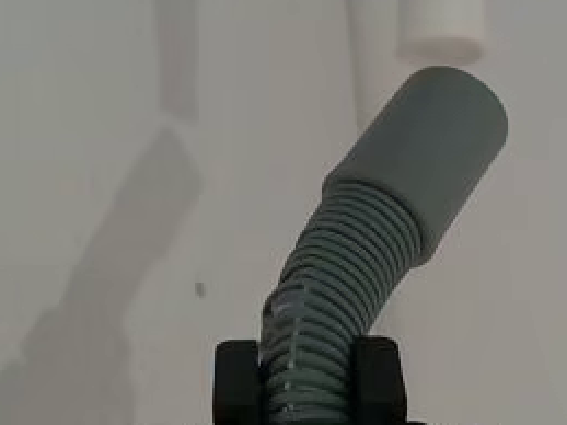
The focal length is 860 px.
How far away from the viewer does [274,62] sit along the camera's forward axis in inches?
13.09

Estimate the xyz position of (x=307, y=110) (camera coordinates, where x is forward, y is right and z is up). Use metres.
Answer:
(0.343, 0.009, 0.040)

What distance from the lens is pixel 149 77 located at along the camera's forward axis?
0.901 feet

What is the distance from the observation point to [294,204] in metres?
0.32

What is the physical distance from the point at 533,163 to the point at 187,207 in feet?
0.65

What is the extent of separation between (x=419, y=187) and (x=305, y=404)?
0.162 feet

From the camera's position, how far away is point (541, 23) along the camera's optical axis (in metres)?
0.41

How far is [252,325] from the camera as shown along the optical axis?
284mm

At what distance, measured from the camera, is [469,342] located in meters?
0.39

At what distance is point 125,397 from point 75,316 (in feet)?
0.09

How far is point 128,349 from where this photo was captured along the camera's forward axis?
23.9 cm

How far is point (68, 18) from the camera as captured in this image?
0.25 metres

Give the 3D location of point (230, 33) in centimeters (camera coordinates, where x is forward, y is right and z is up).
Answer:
(31.4, -1.9, 6.4)

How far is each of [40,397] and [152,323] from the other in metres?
0.05

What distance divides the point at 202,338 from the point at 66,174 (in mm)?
66

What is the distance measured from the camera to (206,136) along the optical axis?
0.29m

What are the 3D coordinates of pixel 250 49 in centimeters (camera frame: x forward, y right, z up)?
(32.2, -1.2, 6.0)

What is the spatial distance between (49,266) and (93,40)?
2.89 inches
